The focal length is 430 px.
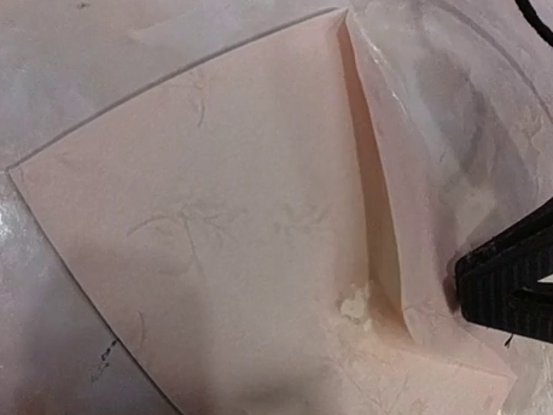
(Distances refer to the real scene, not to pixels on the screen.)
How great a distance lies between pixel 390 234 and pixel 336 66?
5.5 cm

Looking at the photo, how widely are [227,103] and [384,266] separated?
0.065 m

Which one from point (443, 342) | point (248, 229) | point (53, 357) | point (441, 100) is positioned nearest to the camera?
point (53, 357)

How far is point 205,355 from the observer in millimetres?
94

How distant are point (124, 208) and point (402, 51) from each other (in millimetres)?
115

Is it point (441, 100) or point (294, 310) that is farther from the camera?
point (441, 100)

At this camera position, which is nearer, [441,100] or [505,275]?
[505,275]

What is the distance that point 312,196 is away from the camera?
116 millimetres

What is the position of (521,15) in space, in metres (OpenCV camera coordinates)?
(0.154, -0.127, 0.225)

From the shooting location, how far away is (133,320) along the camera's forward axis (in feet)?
0.286

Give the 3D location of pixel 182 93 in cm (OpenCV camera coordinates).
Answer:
(-2.3, -2.8, 10.2)

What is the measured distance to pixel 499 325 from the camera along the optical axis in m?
0.112

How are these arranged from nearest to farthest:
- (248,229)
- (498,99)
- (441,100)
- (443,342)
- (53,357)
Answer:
(53,357) < (248,229) < (443,342) < (441,100) < (498,99)

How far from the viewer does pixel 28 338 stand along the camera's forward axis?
0.247 feet

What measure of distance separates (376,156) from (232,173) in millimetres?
49

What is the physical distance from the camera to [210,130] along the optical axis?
0.342 feet

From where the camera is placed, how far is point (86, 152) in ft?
0.289

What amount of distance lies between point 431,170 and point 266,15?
0.253 ft

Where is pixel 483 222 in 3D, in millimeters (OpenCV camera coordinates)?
(82, 5, 157)

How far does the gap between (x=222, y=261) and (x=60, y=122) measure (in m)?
0.050

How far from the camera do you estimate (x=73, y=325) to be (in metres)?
0.081

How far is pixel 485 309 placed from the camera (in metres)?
0.113

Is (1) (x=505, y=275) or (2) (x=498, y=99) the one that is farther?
(2) (x=498, y=99)
